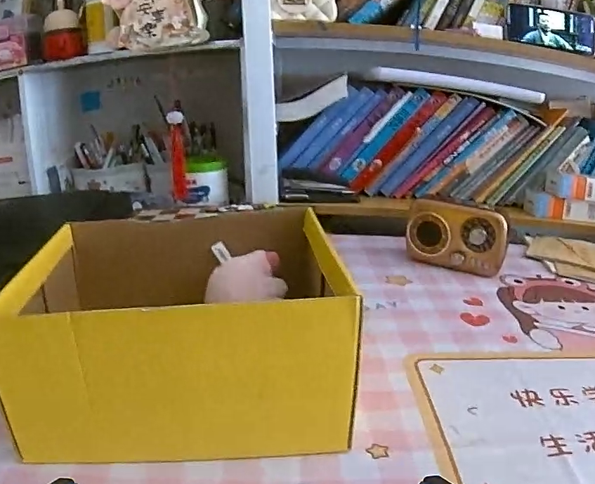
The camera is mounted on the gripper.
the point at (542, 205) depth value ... 83.0cm
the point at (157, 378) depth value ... 30.0cm
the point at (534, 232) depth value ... 84.2cm
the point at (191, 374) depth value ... 30.2cm
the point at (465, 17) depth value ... 79.8cm
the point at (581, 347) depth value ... 48.8cm
